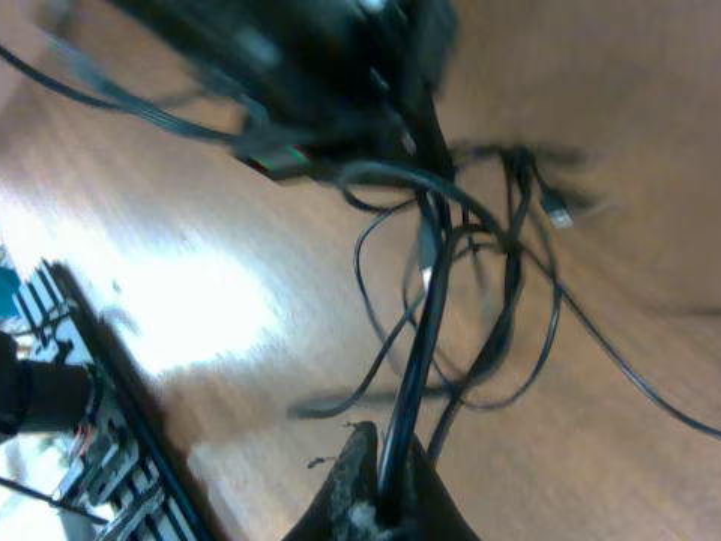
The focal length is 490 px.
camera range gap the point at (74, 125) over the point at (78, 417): 22.4cm
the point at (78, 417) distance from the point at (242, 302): 17.8cm
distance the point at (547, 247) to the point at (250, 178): 29.4cm
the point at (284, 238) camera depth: 44.5cm
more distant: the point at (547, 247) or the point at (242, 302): the point at (242, 302)
